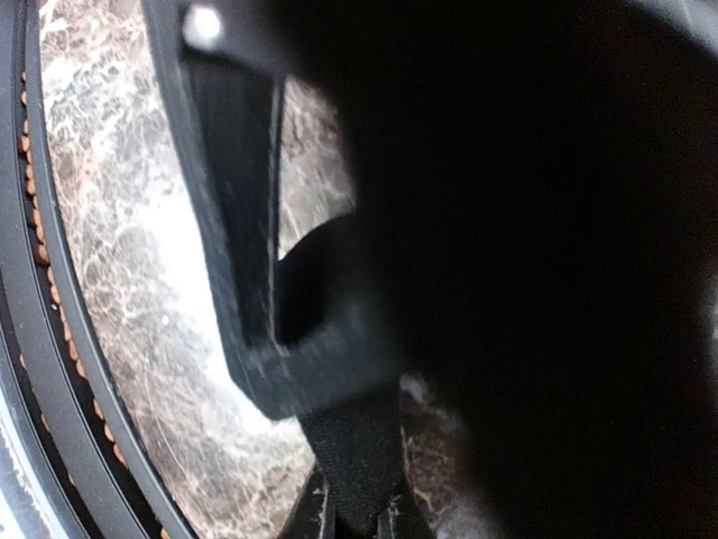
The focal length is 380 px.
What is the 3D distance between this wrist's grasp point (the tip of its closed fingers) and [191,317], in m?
0.05

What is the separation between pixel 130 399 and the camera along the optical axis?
0.10 meters

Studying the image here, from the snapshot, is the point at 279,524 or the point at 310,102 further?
the point at 310,102

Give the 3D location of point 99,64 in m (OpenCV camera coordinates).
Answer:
(-0.076, -0.063, 0.089)

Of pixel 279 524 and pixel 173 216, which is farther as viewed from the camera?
pixel 173 216

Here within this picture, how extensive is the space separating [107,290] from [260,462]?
0.06m

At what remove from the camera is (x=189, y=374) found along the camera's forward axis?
94 millimetres

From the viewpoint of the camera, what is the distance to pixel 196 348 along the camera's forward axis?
0.308ft

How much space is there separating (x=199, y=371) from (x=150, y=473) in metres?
0.04

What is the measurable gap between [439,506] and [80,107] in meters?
0.15

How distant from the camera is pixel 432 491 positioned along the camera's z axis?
81 mm

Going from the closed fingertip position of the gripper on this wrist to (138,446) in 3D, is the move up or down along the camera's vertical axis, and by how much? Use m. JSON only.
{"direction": "down", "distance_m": 0.020}

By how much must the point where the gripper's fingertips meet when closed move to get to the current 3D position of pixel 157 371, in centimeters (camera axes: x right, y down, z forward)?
(-5.3, -0.2, 1.4)

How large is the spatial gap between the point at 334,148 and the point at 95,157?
2.74 inches

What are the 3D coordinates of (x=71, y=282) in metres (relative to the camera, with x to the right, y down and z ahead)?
(-0.080, 0.003, 0.092)

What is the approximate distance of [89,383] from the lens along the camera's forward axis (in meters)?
0.09

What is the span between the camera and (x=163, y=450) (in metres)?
0.10

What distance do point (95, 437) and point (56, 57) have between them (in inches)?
4.79

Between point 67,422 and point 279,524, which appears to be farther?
point 67,422

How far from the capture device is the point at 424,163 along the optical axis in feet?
0.26

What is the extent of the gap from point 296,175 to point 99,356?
0.07 metres

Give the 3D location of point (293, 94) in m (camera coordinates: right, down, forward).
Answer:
(-0.013, -0.043, 0.087)

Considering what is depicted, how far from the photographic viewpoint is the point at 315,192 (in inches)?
3.53

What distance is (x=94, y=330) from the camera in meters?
0.09
